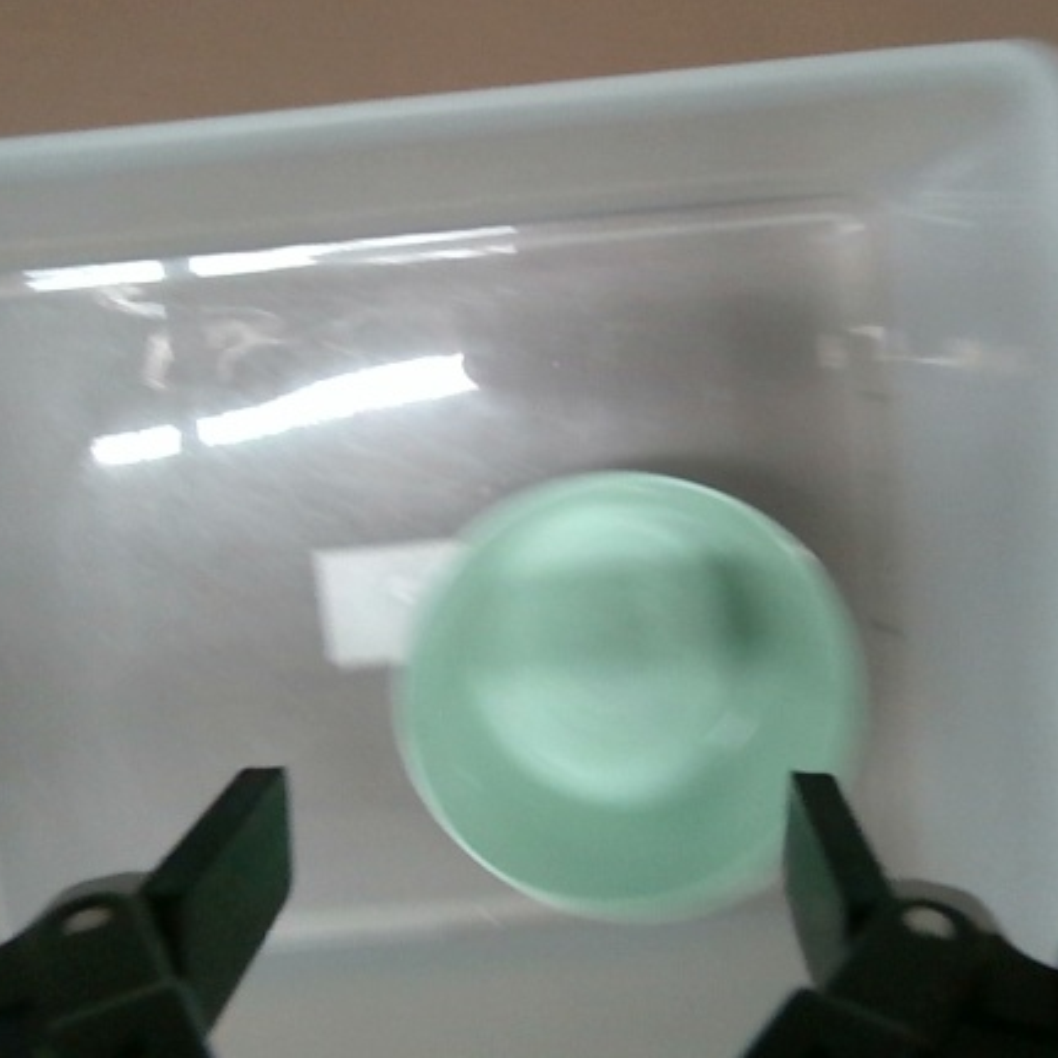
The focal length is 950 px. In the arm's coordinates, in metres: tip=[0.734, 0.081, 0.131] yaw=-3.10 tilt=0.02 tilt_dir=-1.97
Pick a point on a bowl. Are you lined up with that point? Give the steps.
Bowl: at (632, 691)
Going straight down, the gripper lands at: (561, 649)
Offset right in the image ~ 0.021 m
Offset up in the image ~ -0.014 m
Image right, in the arm's axes = (cos(yaw), sin(yaw)) = (cos(-3.10), sin(-3.10)) = (-0.999, -0.042)
Image up, in the arm's axes = (-sin(yaw), cos(yaw)) = (0.042, -0.999)
Move = offset right * image right + offset up * image up = 0.021 * (-0.999, -0.042) + (-0.014) * (0.042, -0.999) = (-0.022, 0.013) m
Goal = tip + move = (0.734, 0.081) + (-0.022, 0.013) = (0.712, 0.094) m
Length of the move = sqrt((-0.022)**2 + 0.013**2) = 0.026 m
Lined up (within 0.02 m)? 0.026 >= 0.02, so no
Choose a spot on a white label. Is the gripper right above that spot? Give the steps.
White label: at (359, 607)
Going straight down, the gripper lands at: (561, 649)
Offset right in the image ~ -0.062 m
Offset up in the image ~ 0.016 m
Image right, in the arm's axes = (cos(yaw), sin(yaw)) = (cos(-3.10), sin(-3.10)) = (-0.999, -0.042)
Image up, in the arm's axes = (-sin(yaw), cos(yaw)) = (0.042, -0.999)
Move = offset right * image right + offset up * image up = -0.062 * (-0.999, -0.042) + 0.016 * (0.042, -0.999) = (0.063, -0.013) m
Goal = tip + move = (0.734, 0.081) + (0.063, -0.013) = (0.797, 0.068) m
Length of the move = sqrt(0.063**2 + (-0.013)**2) = 0.064 m
Lined up (within 0.02 m)? 0.064 >= 0.02, so no
